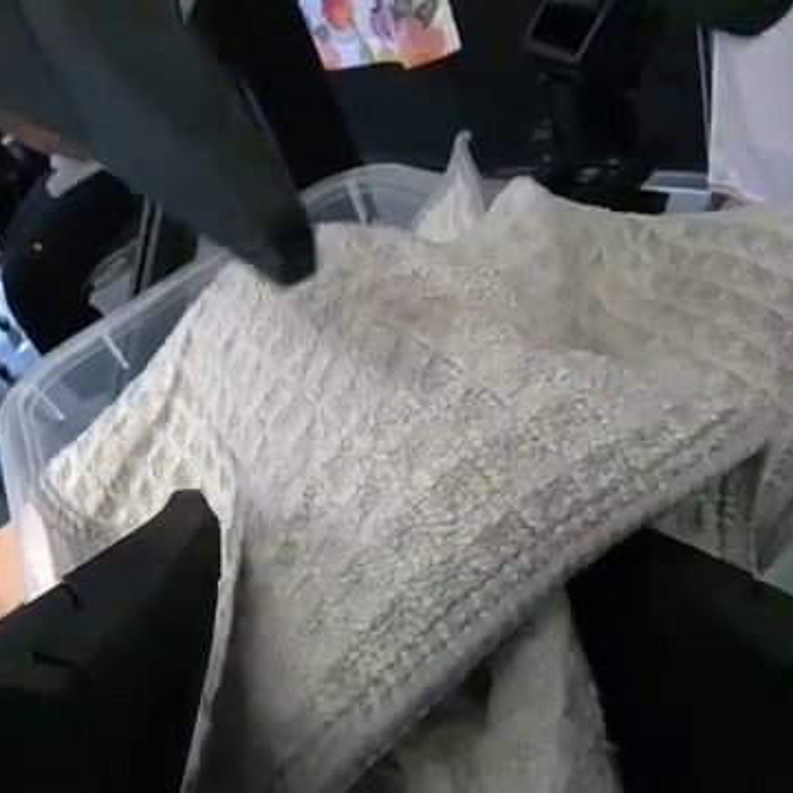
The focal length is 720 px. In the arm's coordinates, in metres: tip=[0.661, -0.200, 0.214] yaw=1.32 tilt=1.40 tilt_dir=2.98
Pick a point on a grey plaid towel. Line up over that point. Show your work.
Grey plaid towel: at (485, 441)
Going straight down, the gripper lands at: (378, 528)
Error right in the picture ~ 0.020 m
Error up in the picture ~ -0.007 m (as if seen from straight overhead; perspective puts the point's pixel above the landing spot)
Picture right, in the arm's axes = (cos(yaw), sin(yaw)) = (cos(1.32), sin(1.32)) = (0.248, 0.969)
Picture up, in the arm's axes = (-sin(yaw), cos(yaw)) = (-0.969, 0.248)
Move = error right * picture right + error up * picture up = 0.020 * (0.248, 0.969) + (-0.007) * (-0.969, 0.248) = (0.012, 0.018) m
Target = tip + move = (0.661, -0.200) + (0.012, 0.018) = (0.673, -0.182) m
Length of the move = sqrt(0.012**2 + 0.018**2) = 0.022 m
Lined up to begin with (within 0.02 m)? 0.022 >= 0.02, so no
